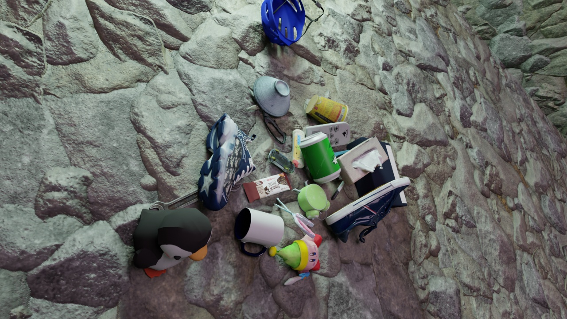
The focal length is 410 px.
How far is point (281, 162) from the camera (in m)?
1.15
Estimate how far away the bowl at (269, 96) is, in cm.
122.0
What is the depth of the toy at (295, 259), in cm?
105.5
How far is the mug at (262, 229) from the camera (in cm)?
100.4
